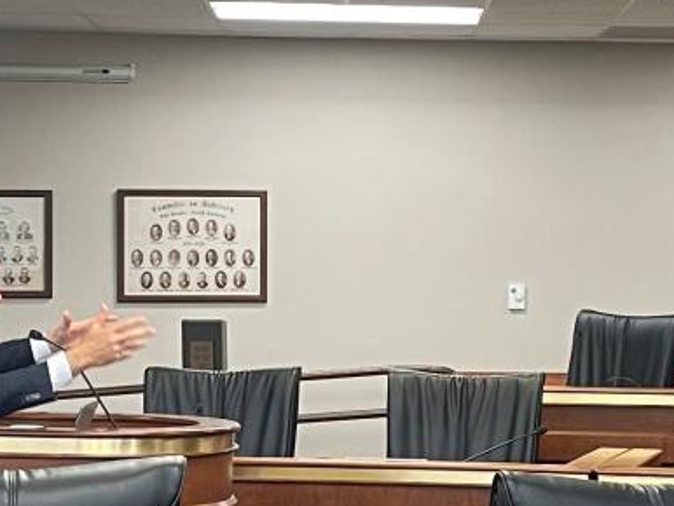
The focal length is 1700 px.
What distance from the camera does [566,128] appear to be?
9243 millimetres

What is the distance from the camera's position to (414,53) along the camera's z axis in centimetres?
924

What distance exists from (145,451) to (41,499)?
4.76 ft

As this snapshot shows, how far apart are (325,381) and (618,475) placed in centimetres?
533

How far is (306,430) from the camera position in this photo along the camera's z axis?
918 cm

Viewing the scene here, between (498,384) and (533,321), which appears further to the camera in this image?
(533,321)

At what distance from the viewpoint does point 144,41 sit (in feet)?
30.3

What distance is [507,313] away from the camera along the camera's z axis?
9.20 metres

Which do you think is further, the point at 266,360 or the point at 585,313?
the point at 266,360

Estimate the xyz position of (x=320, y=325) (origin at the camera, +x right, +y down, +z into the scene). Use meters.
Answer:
(-0.09, 0.39, 9.19)

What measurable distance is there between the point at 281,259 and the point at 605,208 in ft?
5.85

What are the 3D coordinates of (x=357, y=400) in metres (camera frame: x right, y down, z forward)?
(0.11, 0.80, 9.22)

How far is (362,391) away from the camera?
9.22 metres

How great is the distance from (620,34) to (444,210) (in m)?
1.34

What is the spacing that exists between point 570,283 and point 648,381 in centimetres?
198

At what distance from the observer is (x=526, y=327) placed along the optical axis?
9194mm

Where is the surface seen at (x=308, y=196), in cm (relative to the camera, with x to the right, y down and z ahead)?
(-15, -30, 922)

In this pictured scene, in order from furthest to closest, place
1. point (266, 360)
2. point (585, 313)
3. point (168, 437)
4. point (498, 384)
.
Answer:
point (266, 360)
point (585, 313)
point (498, 384)
point (168, 437)

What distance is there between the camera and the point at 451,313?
9195 mm

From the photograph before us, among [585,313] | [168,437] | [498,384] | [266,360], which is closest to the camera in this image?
[168,437]

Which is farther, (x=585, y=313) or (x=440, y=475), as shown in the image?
(x=585, y=313)

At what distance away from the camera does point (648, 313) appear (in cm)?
922

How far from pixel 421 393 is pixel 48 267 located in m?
3.64
